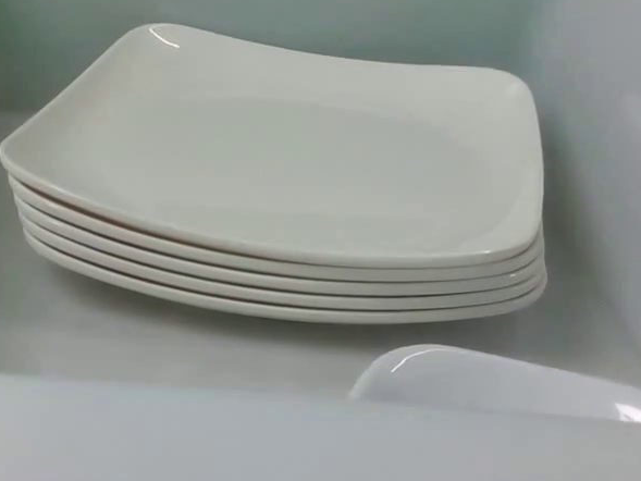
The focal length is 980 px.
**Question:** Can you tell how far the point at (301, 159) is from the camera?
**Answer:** The point at (301, 159) sits about 20.4 inches away.

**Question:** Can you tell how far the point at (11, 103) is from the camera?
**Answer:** The point at (11, 103) sits about 24.4 inches away.

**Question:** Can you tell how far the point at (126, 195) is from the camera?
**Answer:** The point at (126, 195) sits about 18.0 inches away.

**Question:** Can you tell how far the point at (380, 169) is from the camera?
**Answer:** The point at (380, 169) sits about 20.4 inches away.

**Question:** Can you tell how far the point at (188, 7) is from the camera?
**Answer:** The point at (188, 7) sits about 23.8 inches away.

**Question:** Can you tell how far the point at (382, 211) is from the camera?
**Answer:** The point at (382, 211) sits about 18.8 inches away.

